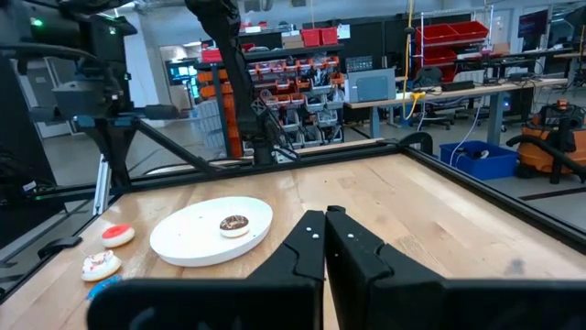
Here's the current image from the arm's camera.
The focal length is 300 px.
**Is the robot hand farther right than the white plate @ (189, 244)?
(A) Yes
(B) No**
A

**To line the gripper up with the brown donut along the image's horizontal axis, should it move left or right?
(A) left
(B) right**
A

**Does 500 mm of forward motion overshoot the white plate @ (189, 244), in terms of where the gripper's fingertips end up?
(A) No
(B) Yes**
B

